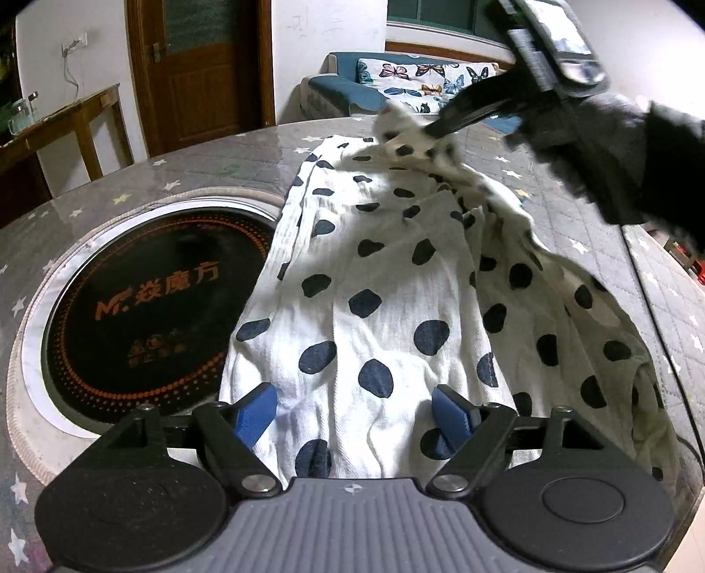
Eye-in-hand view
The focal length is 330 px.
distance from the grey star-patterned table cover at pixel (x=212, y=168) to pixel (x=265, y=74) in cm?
175.6 centimetres
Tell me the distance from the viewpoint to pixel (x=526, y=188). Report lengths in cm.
35.3 centimetres
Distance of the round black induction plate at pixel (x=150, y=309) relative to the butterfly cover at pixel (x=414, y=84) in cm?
212.1 centimetres
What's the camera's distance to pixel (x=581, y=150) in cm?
16.6 centimetres
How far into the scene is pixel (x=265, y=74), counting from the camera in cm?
155.2 centimetres
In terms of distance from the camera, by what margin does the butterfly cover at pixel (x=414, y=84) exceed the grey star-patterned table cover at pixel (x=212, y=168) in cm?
134.2 centimetres
